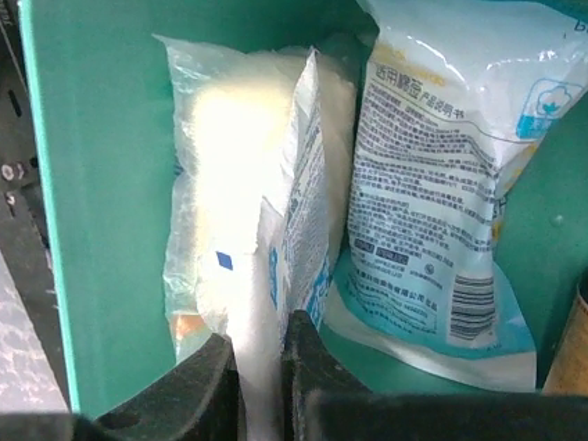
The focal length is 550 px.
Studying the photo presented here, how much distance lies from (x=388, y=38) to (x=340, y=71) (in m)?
0.026

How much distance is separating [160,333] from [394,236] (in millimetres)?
86

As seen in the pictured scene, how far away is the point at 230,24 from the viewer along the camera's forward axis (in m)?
0.166

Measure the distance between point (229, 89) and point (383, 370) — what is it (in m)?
0.136

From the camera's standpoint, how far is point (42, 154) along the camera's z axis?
0.424 feet

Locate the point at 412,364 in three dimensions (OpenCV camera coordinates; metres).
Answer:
(0.049, 0.059, 0.222)

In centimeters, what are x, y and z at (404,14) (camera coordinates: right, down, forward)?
(3.1, -5.7, 15.4)

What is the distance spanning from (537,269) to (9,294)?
363mm

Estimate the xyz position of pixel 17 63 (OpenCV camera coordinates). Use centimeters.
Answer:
(-15.5, -8.8, 30.9)

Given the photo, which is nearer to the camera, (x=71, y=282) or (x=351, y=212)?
(x=71, y=282)

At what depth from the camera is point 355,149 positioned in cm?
18.5

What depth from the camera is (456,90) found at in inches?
6.02

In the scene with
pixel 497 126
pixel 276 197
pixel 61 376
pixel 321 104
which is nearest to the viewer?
pixel 276 197

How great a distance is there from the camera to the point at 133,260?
159 mm

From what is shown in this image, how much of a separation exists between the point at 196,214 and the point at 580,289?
0.387 feet

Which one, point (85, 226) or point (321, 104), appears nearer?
point (85, 226)

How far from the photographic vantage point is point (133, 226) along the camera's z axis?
156 millimetres

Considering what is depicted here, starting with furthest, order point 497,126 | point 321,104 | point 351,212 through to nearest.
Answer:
point 351,212
point 321,104
point 497,126

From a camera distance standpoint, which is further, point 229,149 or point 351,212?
point 351,212

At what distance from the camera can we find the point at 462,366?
20.1 centimetres

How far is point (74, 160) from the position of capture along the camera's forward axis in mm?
135

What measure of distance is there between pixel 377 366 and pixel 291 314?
0.109 m

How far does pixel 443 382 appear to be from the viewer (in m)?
0.216
